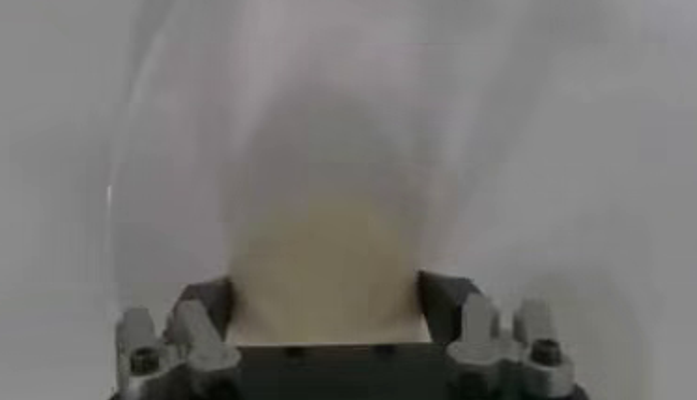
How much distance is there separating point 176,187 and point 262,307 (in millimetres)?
55

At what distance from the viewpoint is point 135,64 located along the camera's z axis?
239mm

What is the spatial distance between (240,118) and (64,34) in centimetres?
8.1

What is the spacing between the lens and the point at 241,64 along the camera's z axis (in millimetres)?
225

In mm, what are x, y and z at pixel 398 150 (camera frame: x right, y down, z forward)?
(19, -20, 243)

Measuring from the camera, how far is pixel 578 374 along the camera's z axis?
257 mm

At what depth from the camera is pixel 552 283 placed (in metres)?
0.252

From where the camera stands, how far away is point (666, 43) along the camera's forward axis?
239 mm

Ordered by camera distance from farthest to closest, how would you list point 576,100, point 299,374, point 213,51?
point 576,100 > point 213,51 > point 299,374

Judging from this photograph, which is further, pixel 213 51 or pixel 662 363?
pixel 662 363

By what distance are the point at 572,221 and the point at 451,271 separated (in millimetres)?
52

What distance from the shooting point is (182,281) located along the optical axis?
234 millimetres

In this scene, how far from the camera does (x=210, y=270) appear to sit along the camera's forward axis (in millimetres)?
238

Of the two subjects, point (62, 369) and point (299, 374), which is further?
point (62, 369)

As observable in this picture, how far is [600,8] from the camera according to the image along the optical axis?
23.6 cm

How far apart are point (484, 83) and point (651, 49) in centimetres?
6.5

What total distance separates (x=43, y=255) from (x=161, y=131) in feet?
0.255

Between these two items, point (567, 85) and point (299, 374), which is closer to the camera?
point (299, 374)

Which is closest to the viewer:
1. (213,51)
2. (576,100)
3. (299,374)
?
(299,374)

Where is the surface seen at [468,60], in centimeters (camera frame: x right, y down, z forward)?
(4.6, -5.4, 23.9)

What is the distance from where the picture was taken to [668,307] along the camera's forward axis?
254 mm

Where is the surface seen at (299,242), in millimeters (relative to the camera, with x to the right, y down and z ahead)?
(-19, 16, 234)
